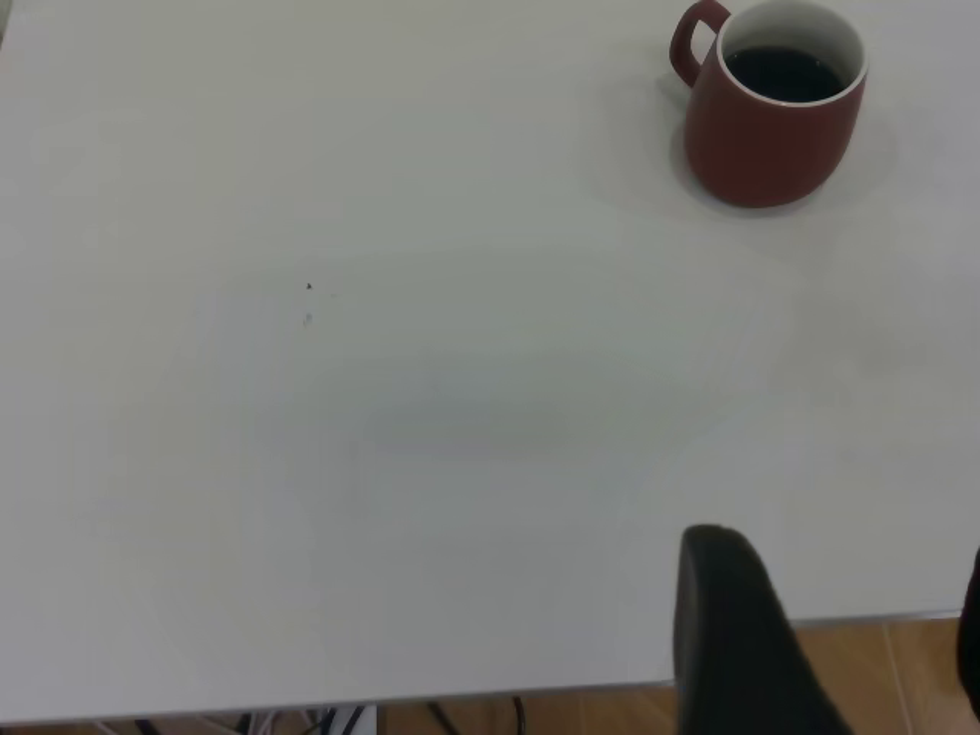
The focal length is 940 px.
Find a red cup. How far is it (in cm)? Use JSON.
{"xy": [760, 152], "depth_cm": 52.7}
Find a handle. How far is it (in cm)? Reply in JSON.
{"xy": [682, 45], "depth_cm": 59.5}
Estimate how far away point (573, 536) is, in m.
0.477
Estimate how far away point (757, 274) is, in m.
0.542
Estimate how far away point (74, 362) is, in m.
0.529
